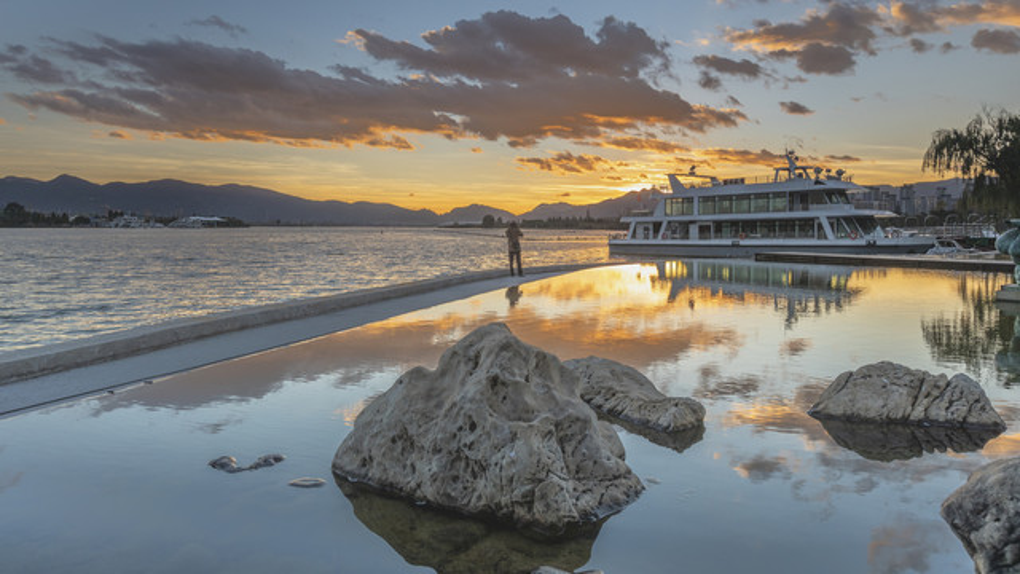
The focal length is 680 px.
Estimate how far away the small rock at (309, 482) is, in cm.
444.7
